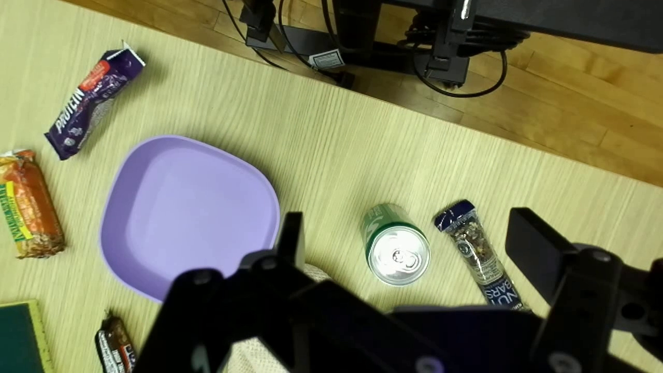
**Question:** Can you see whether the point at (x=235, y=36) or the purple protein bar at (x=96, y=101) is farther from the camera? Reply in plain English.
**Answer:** Out of the point at (x=235, y=36) and the purple protein bar at (x=96, y=101), the one further from the camera is the point at (x=235, y=36).

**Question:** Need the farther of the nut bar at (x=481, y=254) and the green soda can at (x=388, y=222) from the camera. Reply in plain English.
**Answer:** Comparing how far the nut bar at (x=481, y=254) and the green soda can at (x=388, y=222) are from the camera, the farther is the nut bar.

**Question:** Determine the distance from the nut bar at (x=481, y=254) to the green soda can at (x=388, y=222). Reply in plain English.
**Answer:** The direct distance between the nut bar at (x=481, y=254) and the green soda can at (x=388, y=222) works out to 13.9 centimeters.

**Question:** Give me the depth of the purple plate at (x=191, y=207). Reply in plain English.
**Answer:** The purple plate at (x=191, y=207) sits 43.4 centimeters from the camera.

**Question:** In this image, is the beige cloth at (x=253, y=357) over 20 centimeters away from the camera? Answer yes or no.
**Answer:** Yes

